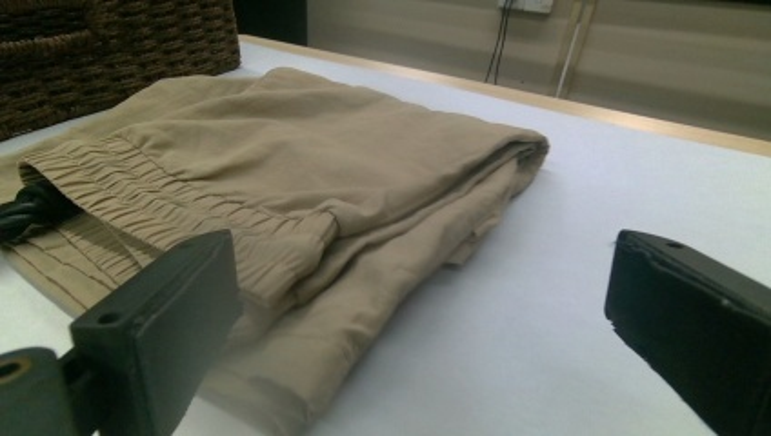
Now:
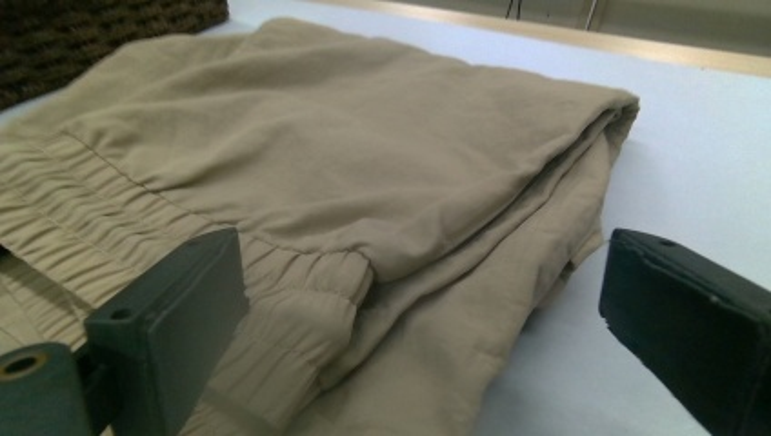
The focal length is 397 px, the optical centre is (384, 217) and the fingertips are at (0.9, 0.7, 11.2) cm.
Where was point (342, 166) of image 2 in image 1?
[324, 172]
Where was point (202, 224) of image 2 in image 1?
[219, 201]
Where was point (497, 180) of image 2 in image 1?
[427, 177]
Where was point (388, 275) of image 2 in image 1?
[347, 229]
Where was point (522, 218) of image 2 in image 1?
[444, 204]
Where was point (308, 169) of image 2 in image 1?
[298, 173]
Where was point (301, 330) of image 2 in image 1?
[287, 251]
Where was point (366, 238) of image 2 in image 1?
[334, 204]
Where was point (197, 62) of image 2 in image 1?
[215, 96]
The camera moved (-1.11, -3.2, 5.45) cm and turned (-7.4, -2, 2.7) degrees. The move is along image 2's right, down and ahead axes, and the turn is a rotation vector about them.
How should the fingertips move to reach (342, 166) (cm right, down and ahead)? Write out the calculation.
Same point in image 1: (324, 172)
Lens distortion: small
With the camera's turn undone = (324, 172) rotated by (7.4, 2, -2.7) degrees = (334, 122)
Disparity in y = 122 − 166 = -44 px
Pixels from centre = 122 − 217 = -95 px
Depth = (focal length × move down − pixels from centre × move ahead) ÷ disparity = (397 × (-3.2) − (-95) × 5.45) ÷ (-44) = (-1270.4 − (-517.75)) ÷ (-44) = -752.65 ÷ (-44) = 17.1 cm
Right of the camera = (x − centre x) × depth ÷ focal length = (342 − 384) × 17.1 ÷ 397 = -1.8 cm
Down from the camera = (y − centre y) × depth ÷ focal length = (166 − 217) × 17.1 ÷ 397 = -2.2 cm
From the fingertips = (right, down, depth) − fingertips = (-1.8, -2.2, 17.1) − (0.9, 0.7, 11.2) = (-2.7, -2.9, 5.9) cm
Would the fingertips close on that exact spot? no
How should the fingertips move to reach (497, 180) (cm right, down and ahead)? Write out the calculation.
Same point in image 1: (427, 177)
Lens distortion: small
With the camera's turn undone = (427, 177) rotated by (7.4, 2, -2.7) degrees = (439, 122)
Disparity in x = 439 − 497 = -58 px
Pixels from centre = 439 − 384 = 55 px
Depth = (focal length × move right − pixels from centre × move ahead) ÷ disparity = (397 × (-1.11) − 55 × 5.45) ÷ (-58) = (-440.67 − 299.75) ÷ (-58) = -740.42 ÷ (-58) = 12.8 cm
Right of the camera = (x − centre x) × depth ÷ focal length = (497 − 384) × 12.8 ÷ 397 = 3.6 cm
Down from the camera = (y − centre y) × depth ÷ focal length = (180 − 217) × 12.8 ÷ 397 = -1.2 cm
From the fingertips = (right, down, depth) − fingertips = (3.6, -1.2, 12.8) − (0.9, 0.7, 11.2) = (2.7, -1.9, 1.6) cm
Would the fingertips close on that exact spot? no
